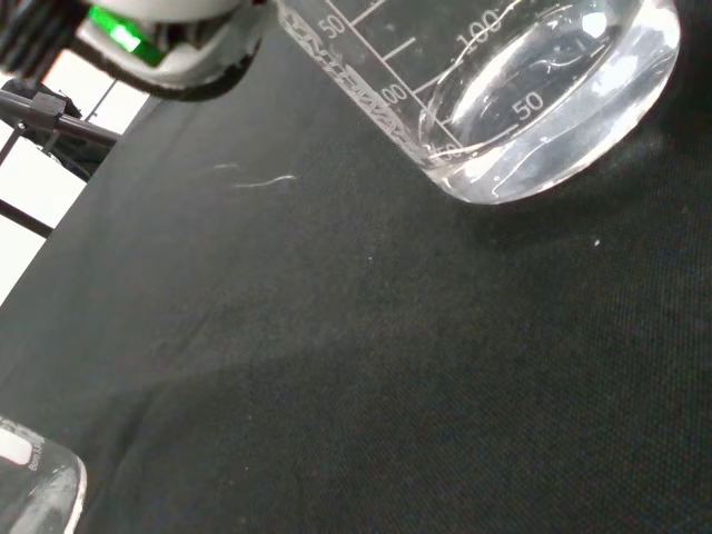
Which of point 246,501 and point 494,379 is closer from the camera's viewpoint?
point 494,379

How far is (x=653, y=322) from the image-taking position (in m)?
0.106

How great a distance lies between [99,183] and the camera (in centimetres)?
63.7

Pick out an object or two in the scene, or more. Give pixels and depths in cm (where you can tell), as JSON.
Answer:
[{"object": "cloth", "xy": [367, 367], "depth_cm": 15.3}, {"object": "beaker", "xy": [534, 100]}]

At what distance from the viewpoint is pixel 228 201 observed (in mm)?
308

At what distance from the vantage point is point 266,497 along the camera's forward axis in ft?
0.492

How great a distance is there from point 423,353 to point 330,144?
137 millimetres

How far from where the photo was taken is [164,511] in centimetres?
17.9

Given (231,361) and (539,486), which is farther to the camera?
(231,361)

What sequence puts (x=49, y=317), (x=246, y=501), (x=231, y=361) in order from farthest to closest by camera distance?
1. (x=49, y=317)
2. (x=231, y=361)
3. (x=246, y=501)

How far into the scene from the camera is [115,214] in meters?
0.489

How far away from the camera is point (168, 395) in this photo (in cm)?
22.3

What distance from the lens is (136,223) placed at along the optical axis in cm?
41.9

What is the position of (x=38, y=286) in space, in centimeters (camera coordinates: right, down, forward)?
(-24.7, 1.4, 52.9)

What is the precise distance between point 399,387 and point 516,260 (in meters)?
0.035

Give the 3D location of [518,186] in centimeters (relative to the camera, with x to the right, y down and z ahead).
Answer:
(3.4, -1.7, 14.3)

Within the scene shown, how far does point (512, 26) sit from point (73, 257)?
44.0 cm

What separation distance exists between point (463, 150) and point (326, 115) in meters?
0.153
